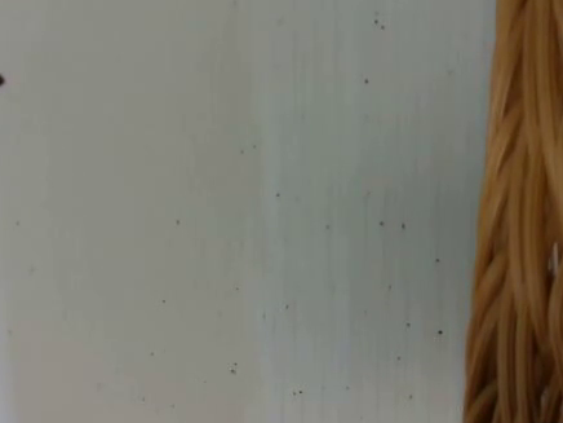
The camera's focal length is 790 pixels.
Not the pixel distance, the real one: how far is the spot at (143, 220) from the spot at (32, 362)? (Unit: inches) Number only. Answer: 1.5
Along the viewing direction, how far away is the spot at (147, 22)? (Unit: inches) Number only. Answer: 7.0
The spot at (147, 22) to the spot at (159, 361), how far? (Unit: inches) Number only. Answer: 3.0
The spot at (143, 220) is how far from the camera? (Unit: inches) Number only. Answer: 7.1
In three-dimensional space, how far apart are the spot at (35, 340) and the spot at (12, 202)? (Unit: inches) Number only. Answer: 1.2
